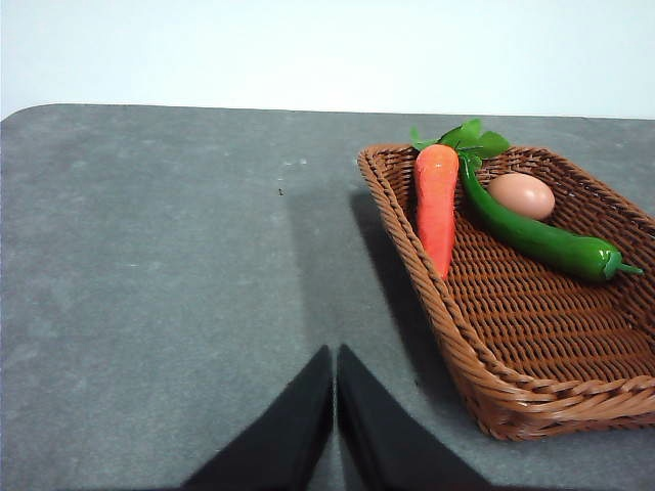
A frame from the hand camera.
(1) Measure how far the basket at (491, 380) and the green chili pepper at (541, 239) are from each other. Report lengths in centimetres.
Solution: Around 19.8 cm.
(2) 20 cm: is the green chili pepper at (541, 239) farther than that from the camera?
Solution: yes
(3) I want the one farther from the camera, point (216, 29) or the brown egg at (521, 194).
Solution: Point (216, 29), I'd say.
